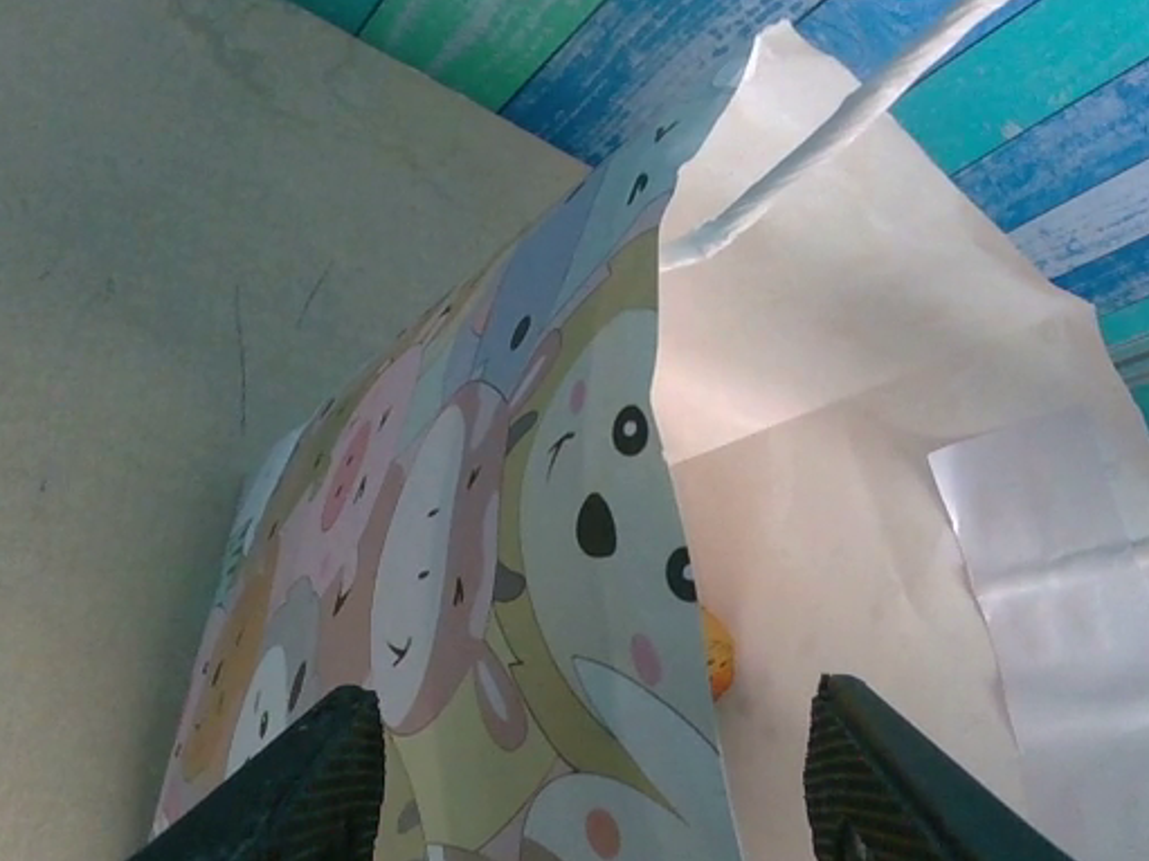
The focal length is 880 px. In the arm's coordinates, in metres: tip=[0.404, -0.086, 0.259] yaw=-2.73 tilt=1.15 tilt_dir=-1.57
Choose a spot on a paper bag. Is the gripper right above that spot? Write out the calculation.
Paper bag: at (459, 545)
Spot straight below the gripper: (596, 726)
Gap right in the image ≈ -0.003 m
Gap up in the image ≈ 0.028 m
Image right, in the arm's axes = (cos(yaw), sin(yaw)) = (cos(-2.73), sin(-2.73)) = (-0.916, -0.400)
Image up, in the arm's axes = (-sin(yaw), cos(yaw)) = (0.400, -0.916)
Move = gap right × image right + gap up × image up = -0.003 × (-0.916, -0.400) + 0.028 × (0.400, -0.916) = (0.014, -0.024) m
Target = tip + move = (0.404, -0.086) + (0.014, -0.024) = (0.418, -0.110) m
Length of the move = √(0.014² + (-0.024)²) = 0.028 m
Lined up (within 0.02 m)? 0.028 ≥ 0.02, so no
